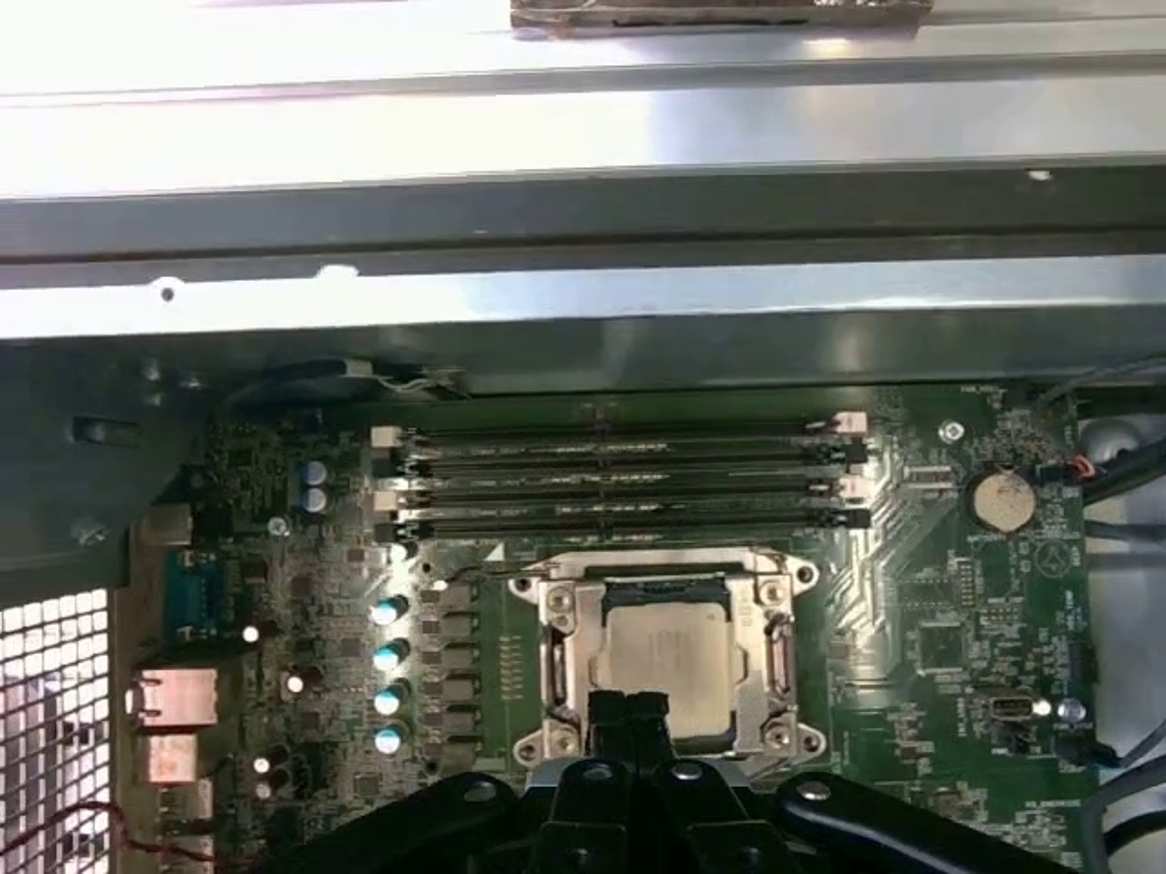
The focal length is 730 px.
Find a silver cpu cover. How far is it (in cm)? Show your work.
Location: (685, 623)
Edges: (541, 664), (793, 659)
Size in the image = sqrt((793 - 541)^2 + (664 - 659)^2) = 252 px
Actual size ≈ 8.2 cm
Distance = focal length * actual size / size in the image = 730 * 8.2 / 252 = 23.8 cm
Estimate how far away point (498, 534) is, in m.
0.241
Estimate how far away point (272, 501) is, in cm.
24.3
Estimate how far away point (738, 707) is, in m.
0.232
